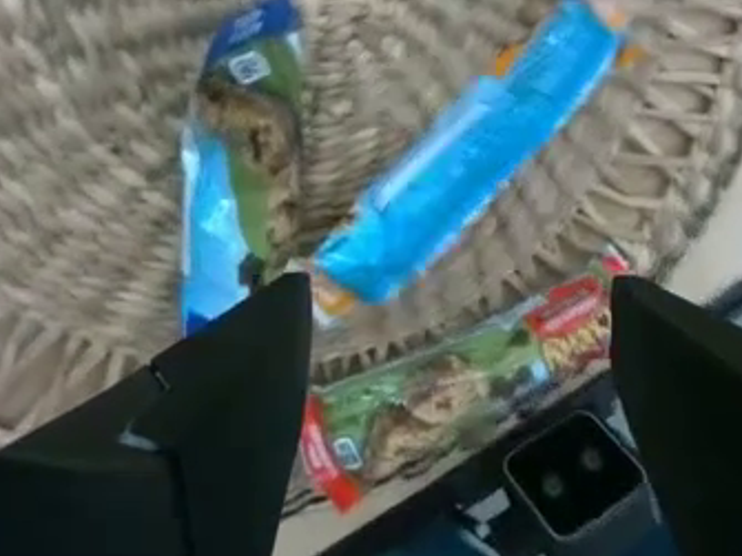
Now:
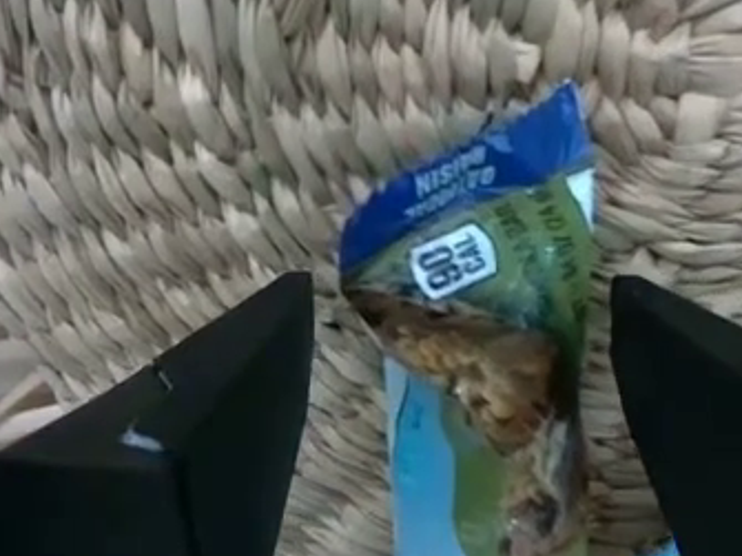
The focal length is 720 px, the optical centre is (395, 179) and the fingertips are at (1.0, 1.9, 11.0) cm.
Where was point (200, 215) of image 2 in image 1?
[18, 83]
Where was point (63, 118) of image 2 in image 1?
out of view
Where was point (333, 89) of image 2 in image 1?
out of view
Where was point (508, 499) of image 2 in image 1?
[274, 202]
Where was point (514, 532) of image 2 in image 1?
[276, 222]
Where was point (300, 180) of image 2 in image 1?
[86, 55]
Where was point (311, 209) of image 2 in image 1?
[95, 74]
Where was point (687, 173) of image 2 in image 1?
[310, 35]
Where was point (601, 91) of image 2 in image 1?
out of view
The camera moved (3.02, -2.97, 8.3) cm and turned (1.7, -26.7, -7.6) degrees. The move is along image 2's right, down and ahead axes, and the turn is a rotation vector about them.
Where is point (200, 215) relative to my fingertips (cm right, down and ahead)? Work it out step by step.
In image 1: (18, 83)
Lens distortion: small
With the camera's turn undone = (18, 83) rotated by (-1.7, 26.7, 7.6) degrees = (395, 92)
Shift in x = 395 - 200 = 195 px
Pixels from centre = 395 - 395 = 0 px
Depth = (focal length * move right - pixels from centre * move ahead) / shift = (720 * 3.02 - 0 * 8.3) / 195 = (2174.4 - 0) / 195 = 2174.4 / 195 = 11.2 cm
Right of the camera = (x - centre x) * depth / focal length = (200 - 395) * 11.2 / 720 = -3.0 cm
Down from the camera = (y - centre y) * depth / focal length = (215 - 179) * 11.2 / 720 = 0.6 cm
Offset = (right, down, depth) - fingertips = (-3.0, 0.6, 11.2) - (1.0, 1.9, 11.0) = (-4.0, -1.3, 0.2) cm
If I closed now, would that point be between the fingertips? maybe
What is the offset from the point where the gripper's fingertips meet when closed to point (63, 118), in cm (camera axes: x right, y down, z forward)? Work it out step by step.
In image 1: out of view, so can't triangulate
Depth ~ 10.9 cm
Right of the camera = (x - centre x) * depth / focal length = (63 - 395) * 10.9 / 720 = -5.0 cm
Down from the camera = (y - centre y) * depth / focal length = (118 - 179) * 10.9 / 720 = -0.9 cm
Offset = (right, down, depth) - fingertips = (-5.0, -0.9, 10.9) - (1.0, 1.9, 11.0) = (-6.0, -2.8, -0.1) cm
If I closed now, would that point be between the fingertips? no
